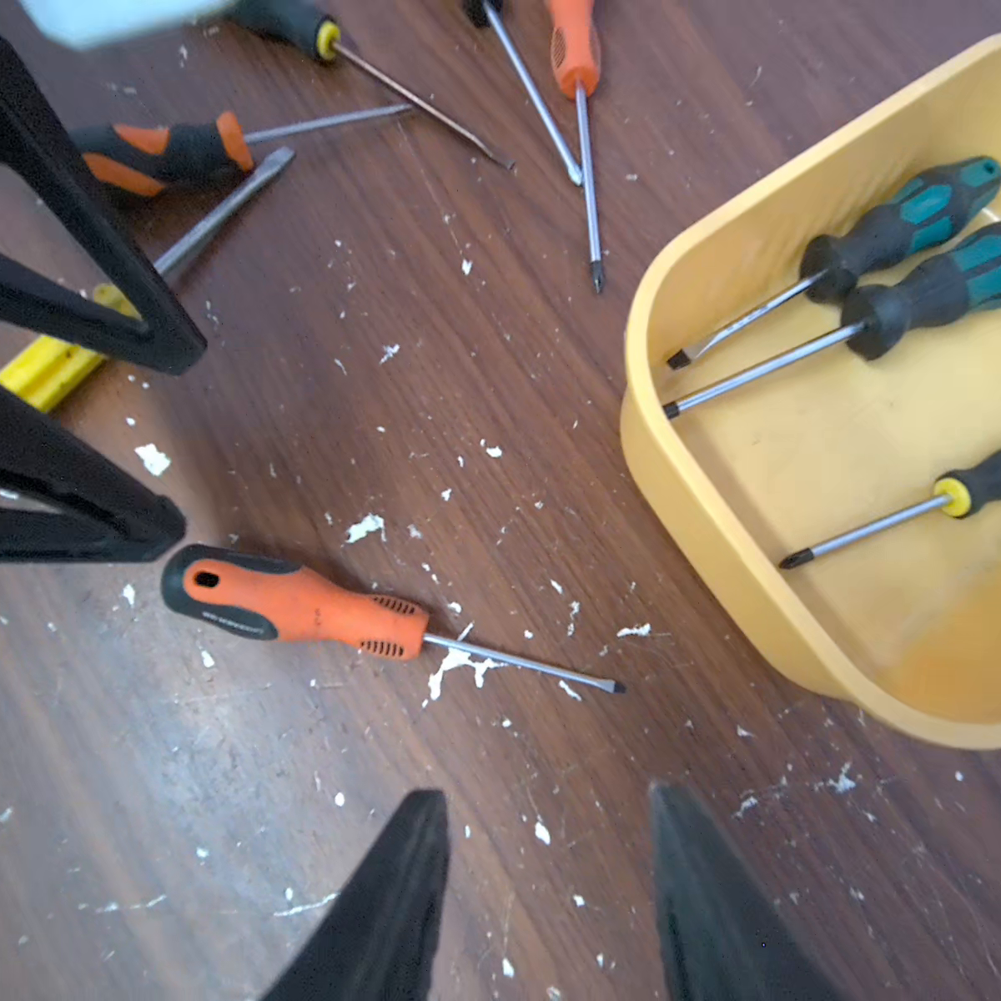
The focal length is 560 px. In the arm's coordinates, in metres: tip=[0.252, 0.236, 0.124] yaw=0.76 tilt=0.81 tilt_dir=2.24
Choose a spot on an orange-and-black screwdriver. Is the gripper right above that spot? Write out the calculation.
Orange-and-black screwdriver: pixel (264, 599)
Going straight down, the gripper lands at: (515, 771)
Offset right in the picture ≈ -0.084 m
Offset up in the picture ≈ 0.050 m
Picture right, in the arm's axes = (cos(yaw), sin(yaw)) = (cos(0.76), sin(0.76)) = (0.725, 0.689)
Picture up, in the arm's axes = (-sin(yaw), cos(yaw)) = (-0.689, 0.725)
Move = offset right × picture right + offset up × picture up = -0.084 × (0.725, 0.689) + 0.050 × (-0.689, 0.725) = (-0.095, -0.022) m
Target = tip + move = (0.252, 0.236) + (-0.095, -0.022) = (0.157, 0.214) m
Length of the move = √((-0.095)² + (-0.022)²) = 0.098 m
Lined up (within 0.02 m)? 0.098 ≥ 0.02, so no
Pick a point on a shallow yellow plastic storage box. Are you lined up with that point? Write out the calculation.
Shallow yellow plastic storage box: pixel (971, 623)
Going straight down, the gripper lands at: (515, 771)
Offset right in the picture ≈ 0.165 m
Offset up in the picture ≈ 0.049 m
Picture right, in the arm's axes = (cos(yaw), sin(yaw)) = (cos(0.76), sin(0.76)) = (0.725, 0.689)
Picture up, in the arm's axes = (-sin(yaw), cos(yaw)) = (-0.689, 0.725)
Move = offset right × picture right + offset up × picture up = 0.165 × (0.725, 0.689) + 0.049 × (-0.689, 0.725) = (0.086, 0.149) m
Target = tip + move = (0.252, 0.236) + (0.086, 0.149) = (0.338, 0.385) m
Length of the move = √(0.086² + 0.149²) = 0.172 m
Lined up (within 0.02 m)? 0.172 ≥ 0.02, so no
